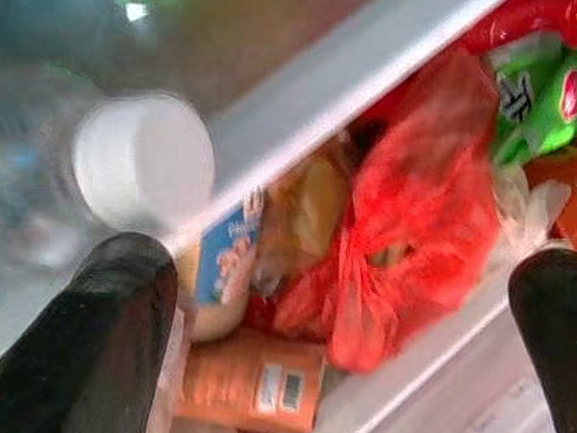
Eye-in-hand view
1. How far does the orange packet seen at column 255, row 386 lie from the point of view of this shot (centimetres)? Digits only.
29.6
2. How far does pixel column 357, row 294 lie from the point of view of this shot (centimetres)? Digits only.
29.9
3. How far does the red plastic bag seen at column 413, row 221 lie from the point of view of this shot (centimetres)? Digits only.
27.6
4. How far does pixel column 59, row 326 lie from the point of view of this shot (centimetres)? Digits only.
6.8
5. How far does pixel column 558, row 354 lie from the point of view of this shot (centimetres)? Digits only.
8.4
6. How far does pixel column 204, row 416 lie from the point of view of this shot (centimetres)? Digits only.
28.7
